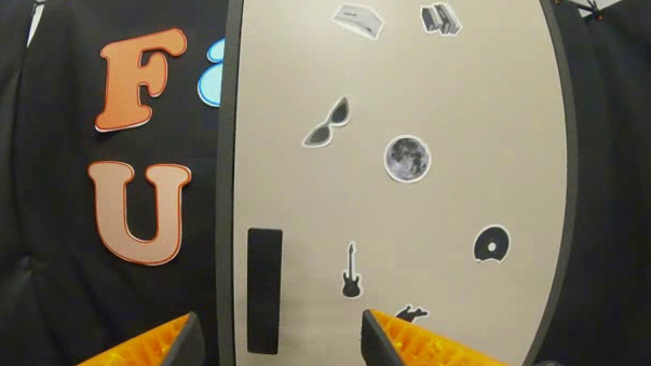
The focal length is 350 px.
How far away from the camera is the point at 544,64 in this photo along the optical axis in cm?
30.7

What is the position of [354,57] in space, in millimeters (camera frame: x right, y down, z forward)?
(29, -132, 309)

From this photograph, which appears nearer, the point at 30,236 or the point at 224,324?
the point at 224,324

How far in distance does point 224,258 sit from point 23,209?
0.848 metres

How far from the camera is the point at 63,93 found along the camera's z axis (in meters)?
0.762

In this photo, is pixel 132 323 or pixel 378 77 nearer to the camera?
pixel 378 77

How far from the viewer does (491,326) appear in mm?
310

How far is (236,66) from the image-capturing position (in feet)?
1.006

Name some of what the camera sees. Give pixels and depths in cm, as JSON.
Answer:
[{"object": "shoe cabinet", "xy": [399, 200], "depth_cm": 30.9}]

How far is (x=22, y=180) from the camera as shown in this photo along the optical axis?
0.724 meters

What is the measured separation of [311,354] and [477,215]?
0.715 ft

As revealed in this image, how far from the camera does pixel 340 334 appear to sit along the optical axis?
0.308 m

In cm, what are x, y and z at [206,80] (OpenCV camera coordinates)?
(-28.5, -28.7, 79.3)

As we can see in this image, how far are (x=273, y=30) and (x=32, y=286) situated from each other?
99.2 cm

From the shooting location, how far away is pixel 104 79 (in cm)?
77.6

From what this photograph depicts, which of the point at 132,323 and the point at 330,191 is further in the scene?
the point at 132,323

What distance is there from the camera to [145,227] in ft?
2.459
